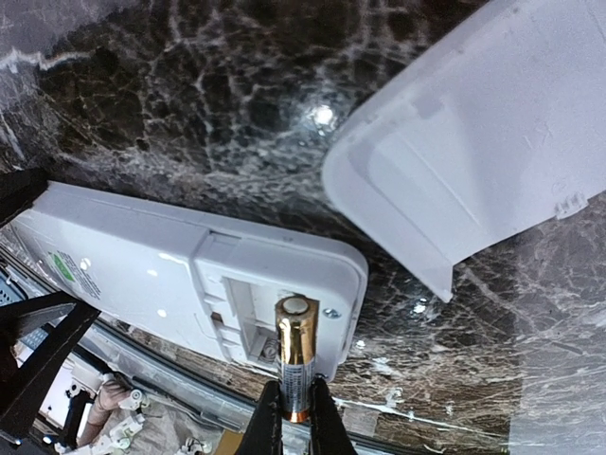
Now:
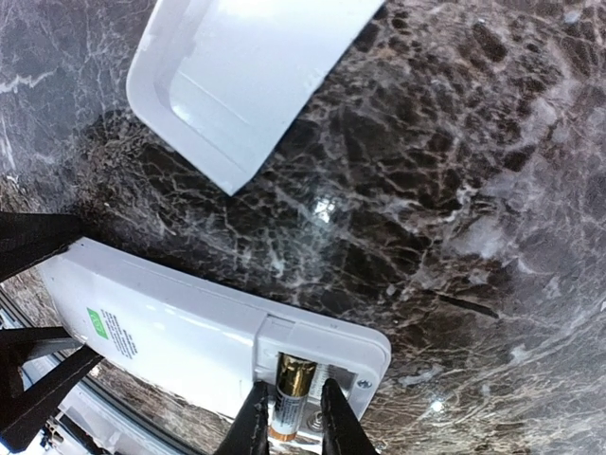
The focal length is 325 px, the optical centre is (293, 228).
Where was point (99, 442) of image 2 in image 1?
[112, 365]
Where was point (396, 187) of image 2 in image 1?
[571, 285]
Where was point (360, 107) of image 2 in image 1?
[585, 230]
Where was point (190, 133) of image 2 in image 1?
[398, 220]
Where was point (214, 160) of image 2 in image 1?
[427, 259]
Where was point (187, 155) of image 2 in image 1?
[407, 264]
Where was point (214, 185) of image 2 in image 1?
[390, 253]
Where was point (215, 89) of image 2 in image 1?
[449, 174]
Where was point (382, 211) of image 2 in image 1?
[549, 297]
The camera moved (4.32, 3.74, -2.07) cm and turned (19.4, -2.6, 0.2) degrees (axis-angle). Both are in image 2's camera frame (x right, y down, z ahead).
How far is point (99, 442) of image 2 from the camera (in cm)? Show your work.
Match in image 1: (112, 365)
Lens distortion: too large to triangulate
Depth by eye ≈ 47.7 cm
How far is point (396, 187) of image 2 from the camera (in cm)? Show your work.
Match in image 1: (571, 285)
Lens distortion: too large to triangulate
Depth by eye ≈ 6.4 cm
